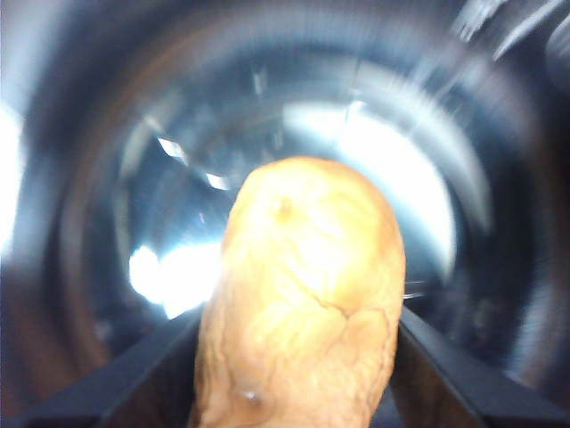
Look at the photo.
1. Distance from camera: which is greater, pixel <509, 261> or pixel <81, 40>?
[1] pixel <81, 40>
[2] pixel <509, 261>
[2]
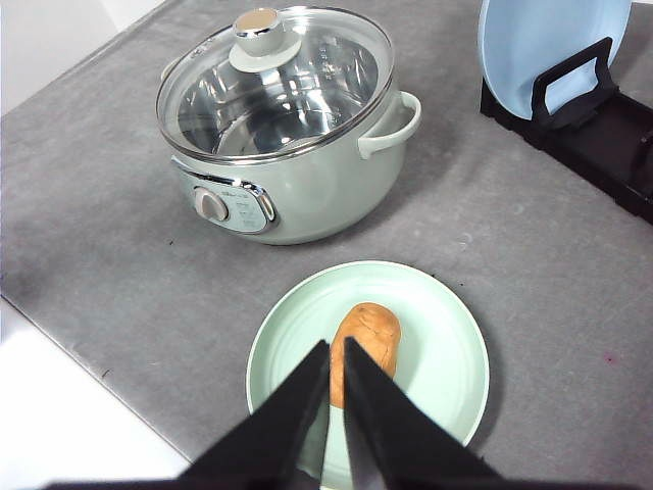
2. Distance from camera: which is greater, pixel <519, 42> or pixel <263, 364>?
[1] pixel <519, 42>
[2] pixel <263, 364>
[1]
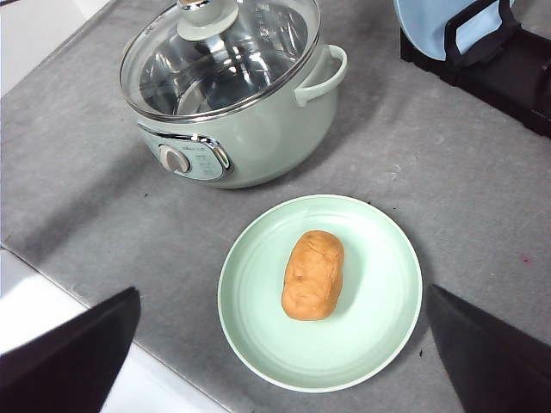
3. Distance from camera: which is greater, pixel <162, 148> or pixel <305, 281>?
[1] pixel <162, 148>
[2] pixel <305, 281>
[1]
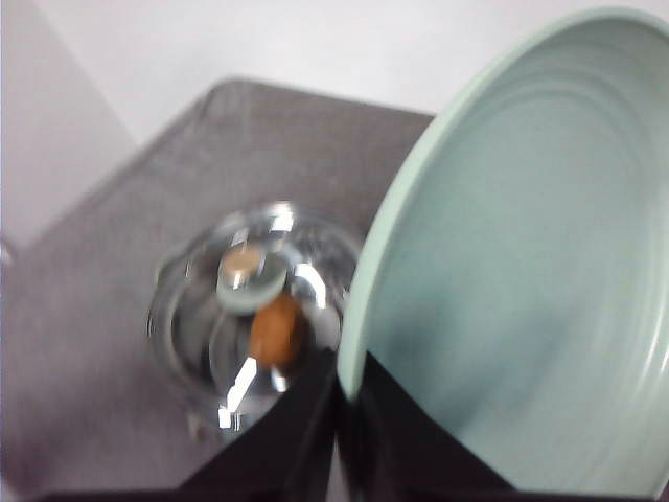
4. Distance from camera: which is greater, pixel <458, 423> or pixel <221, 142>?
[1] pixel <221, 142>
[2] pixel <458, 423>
[1]
